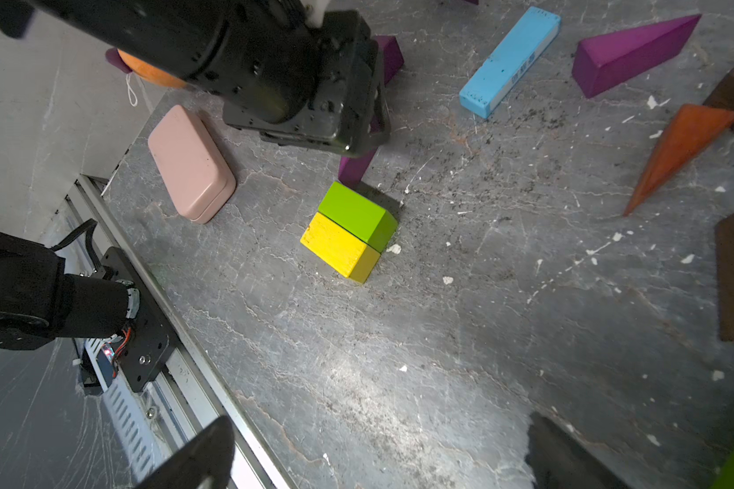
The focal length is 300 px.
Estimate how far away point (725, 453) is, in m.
0.156
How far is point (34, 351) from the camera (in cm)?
42.1
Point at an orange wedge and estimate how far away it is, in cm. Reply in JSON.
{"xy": [679, 150], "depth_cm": 17.0}
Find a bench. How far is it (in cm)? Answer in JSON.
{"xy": [391, 362], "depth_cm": 23.3}
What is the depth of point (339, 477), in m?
0.227
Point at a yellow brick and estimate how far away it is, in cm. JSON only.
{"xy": [338, 246], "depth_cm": 24.1}
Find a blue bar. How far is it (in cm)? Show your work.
Pixel: (511, 62)
Endpoints: (495, 48), (524, 72)
Size in pixels = √((524 − 495)² + (72 − 48)²) = 38 px
Physical size ≈ 3.1 cm
Distance = focal length × physical size ÷ size in pixels = 300 × 3.1 ÷ 38 = 24.5 cm
